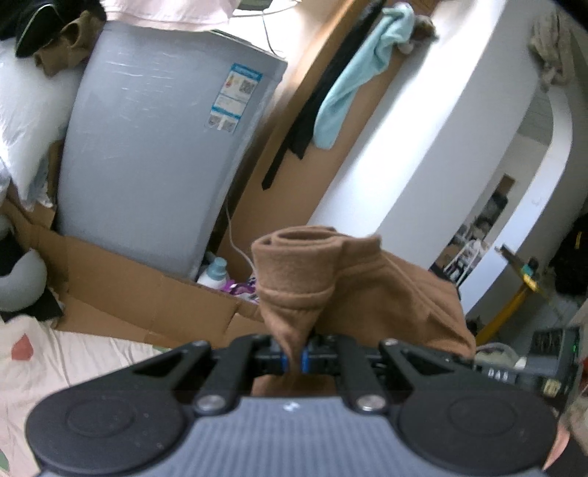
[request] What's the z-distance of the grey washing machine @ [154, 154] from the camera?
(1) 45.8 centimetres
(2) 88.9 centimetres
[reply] 1
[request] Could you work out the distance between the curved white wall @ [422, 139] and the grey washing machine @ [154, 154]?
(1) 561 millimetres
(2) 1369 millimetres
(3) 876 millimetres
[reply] 1
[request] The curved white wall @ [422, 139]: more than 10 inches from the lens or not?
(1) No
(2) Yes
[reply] 2
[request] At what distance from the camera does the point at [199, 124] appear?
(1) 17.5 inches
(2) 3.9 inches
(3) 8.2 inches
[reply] 1
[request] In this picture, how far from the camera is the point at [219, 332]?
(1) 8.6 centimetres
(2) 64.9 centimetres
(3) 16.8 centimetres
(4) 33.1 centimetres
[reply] 2
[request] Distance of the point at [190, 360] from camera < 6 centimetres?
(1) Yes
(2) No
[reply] 2
